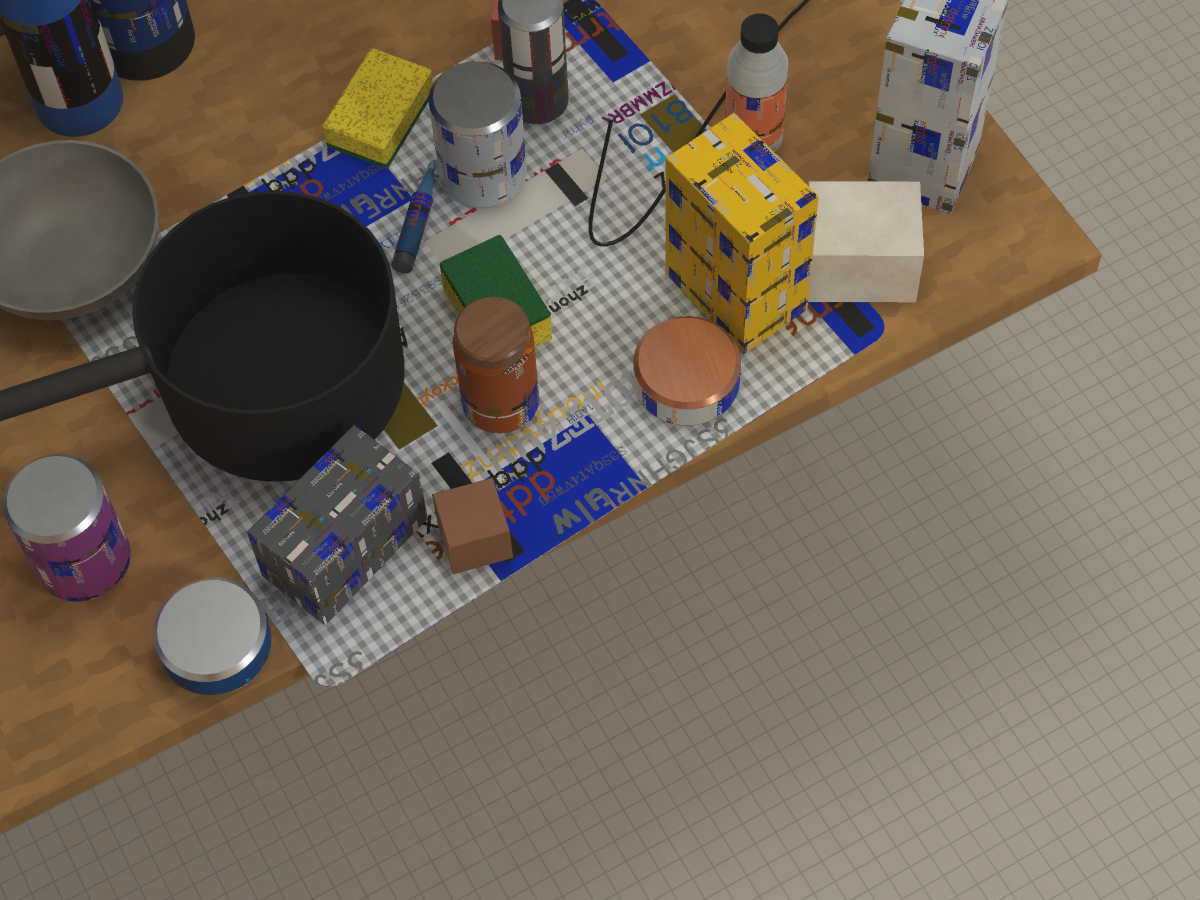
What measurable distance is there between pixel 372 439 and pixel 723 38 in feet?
1.714

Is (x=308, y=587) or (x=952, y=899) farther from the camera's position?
(x=952, y=899)

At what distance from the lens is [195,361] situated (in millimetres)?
1905

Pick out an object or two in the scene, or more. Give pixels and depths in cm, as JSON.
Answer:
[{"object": "can", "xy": [67, 527], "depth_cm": 171.8}]

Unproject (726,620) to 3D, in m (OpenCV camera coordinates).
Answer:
(0.131, 0.177, 2.448)

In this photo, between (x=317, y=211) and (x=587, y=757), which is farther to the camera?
(x=587, y=757)

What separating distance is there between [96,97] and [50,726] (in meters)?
0.551

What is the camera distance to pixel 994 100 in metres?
2.754

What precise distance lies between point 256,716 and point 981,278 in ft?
3.005

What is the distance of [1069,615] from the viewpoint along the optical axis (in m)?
2.442

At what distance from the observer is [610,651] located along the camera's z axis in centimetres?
243.5

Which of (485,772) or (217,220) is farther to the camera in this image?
(485,772)

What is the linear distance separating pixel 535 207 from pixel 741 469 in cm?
63.6

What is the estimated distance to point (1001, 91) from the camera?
9.056 feet

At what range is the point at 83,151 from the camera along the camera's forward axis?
76.97 inches

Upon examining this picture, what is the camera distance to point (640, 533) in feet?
8.197

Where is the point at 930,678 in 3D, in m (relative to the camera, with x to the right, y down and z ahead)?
(0.338, 0.233, 2.412)

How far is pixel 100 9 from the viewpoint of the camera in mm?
1965
